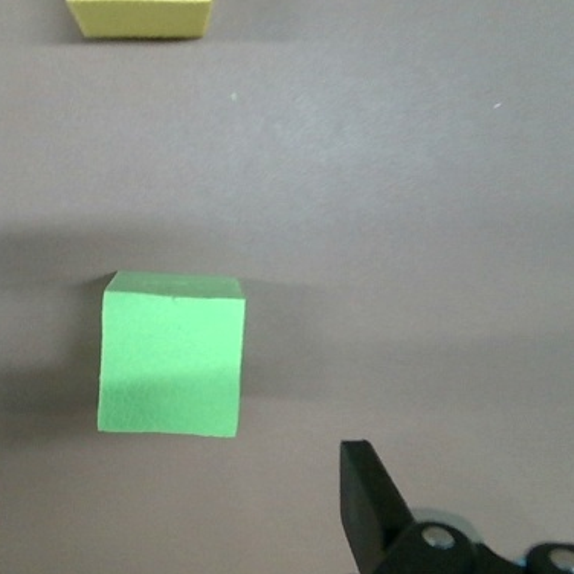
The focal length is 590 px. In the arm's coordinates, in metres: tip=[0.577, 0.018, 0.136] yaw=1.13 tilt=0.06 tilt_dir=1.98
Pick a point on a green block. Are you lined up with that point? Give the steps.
Green block: pixel (174, 351)
Where the gripper would land: (171, 358)
Error right in the image: about 0.002 m
Error up in the image: about 0.003 m
Image right, in the arm's axes = (cos(yaw), sin(yaw)) = (cos(1.13), sin(1.13)) = (0.427, 0.904)
Image up, in the arm's axes = (-sin(yaw), cos(yaw)) = (-0.904, 0.427)
Move = error right * image right + error up * image up = 0.002 * (0.427, 0.904) + 0.003 * (-0.904, 0.427) = (-0.002, 0.003) m
New position = tip + move = (0.577, 0.018) + (-0.002, 0.003) = (0.575, 0.021) m
Distance to move = sqrt((-0.002)^2 + 0.003^2) = 0.004 m
Lined up (within 0.02 m)? 0.004 < 0.02, so yes
